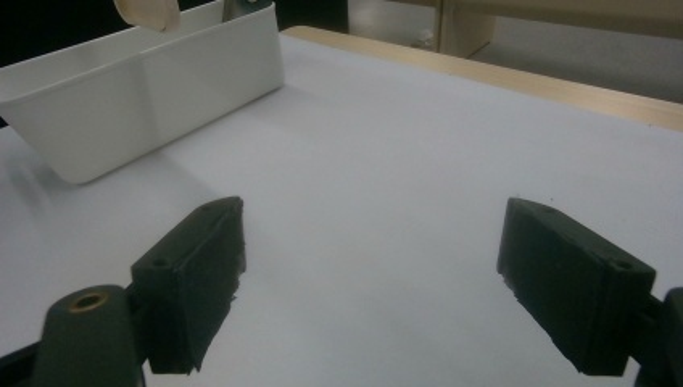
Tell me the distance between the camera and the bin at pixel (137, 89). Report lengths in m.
0.323

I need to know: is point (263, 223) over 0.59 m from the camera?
no

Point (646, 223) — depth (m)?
0.235

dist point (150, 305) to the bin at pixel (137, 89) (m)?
0.323

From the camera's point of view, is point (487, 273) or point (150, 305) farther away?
point (487, 273)

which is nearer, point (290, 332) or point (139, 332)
point (139, 332)

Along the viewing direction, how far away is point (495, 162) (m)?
0.297

